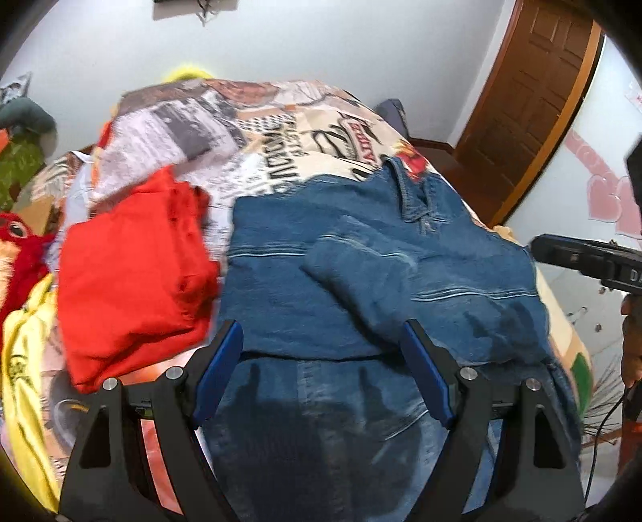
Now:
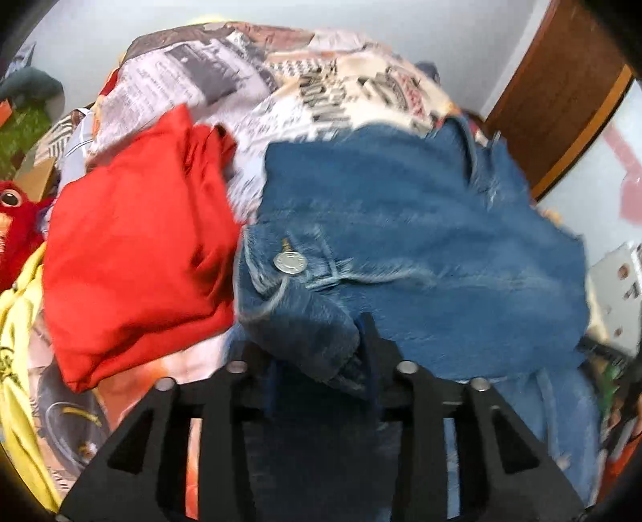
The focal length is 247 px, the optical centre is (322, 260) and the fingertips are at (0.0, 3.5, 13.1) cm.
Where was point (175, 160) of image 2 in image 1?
[163, 212]
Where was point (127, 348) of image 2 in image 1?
[128, 355]
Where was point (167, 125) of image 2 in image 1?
[156, 184]
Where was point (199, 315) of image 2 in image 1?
[184, 329]
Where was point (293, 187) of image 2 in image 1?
[254, 232]
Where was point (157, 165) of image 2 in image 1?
[149, 216]
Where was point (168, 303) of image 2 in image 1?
[160, 320]
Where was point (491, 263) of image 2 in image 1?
[424, 278]
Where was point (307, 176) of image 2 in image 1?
[266, 222]
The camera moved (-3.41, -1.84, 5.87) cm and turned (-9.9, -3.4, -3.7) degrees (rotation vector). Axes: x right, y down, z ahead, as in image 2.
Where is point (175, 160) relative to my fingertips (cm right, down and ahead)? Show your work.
In image 1: (163, 212)
Lens distortion: too large to triangulate
Estimated depth: about 17.0 cm
Right of the camera: about -12.5 cm
Down from the camera: about -8.6 cm
Offset = (right, down, depth) - fingertips = (-12.5, -8.6, 17.0) - (0.0, 3.5, 13.1) = (-12.5, -12.1, 3.9) cm
Is that point where the fingertips would close? no
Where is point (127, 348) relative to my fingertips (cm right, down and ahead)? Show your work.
In image 1: (128, 355)
Lens distortion: too large to triangulate
Estimated depth: about 14.5 cm
Right of the camera: about -16.0 cm
Down from the camera: about 7.2 cm
Offset = (right, down, depth) - fingertips = (-16.0, 7.2, 14.5) - (0.0, 3.5, 13.1) = (-16.0, 3.7, 1.4) cm
Is that point where the fingertips would close? no
